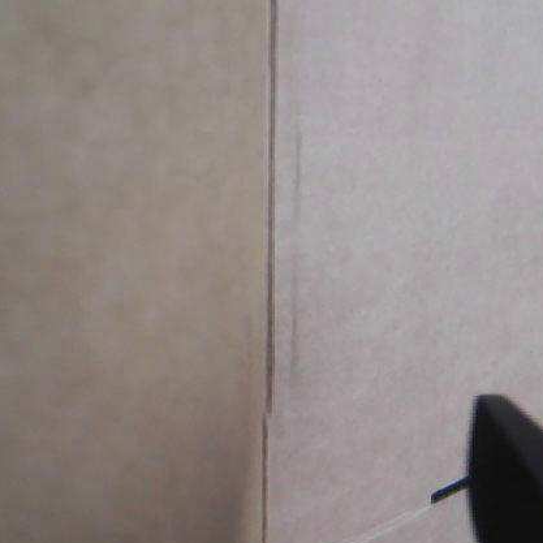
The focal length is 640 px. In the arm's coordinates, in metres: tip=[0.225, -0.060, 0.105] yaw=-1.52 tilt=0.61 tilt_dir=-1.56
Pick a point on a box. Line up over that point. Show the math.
Box: pixel (438, 233)
Going straight down, the gripper lands at: (236, 366)
Error right in the image ≈ 0.065 m
Error up in the image ≈ 0.019 m
Image right, in the arm's axes = (cos(yaw), sin(yaw)) = (cos(-1.52), sin(-1.52)) = (0.051, -0.999)
Image up, in the arm's axes = (-sin(yaw), cos(yaw)) = (0.999, 0.051)
Move = error right × image right + error up × image up = 0.065 × (0.051, -0.999) + 0.019 × (0.999, 0.051) = (0.022, -0.064) m
Goal = tip + move = (0.225, -0.060) + (0.022, -0.064) = (0.247, -0.124) m
Length of the move = √(0.022² + (-0.064)²) = 0.068 m
Lined up to begin with (within 0.02 m)? 0.068 ≥ 0.02, so no
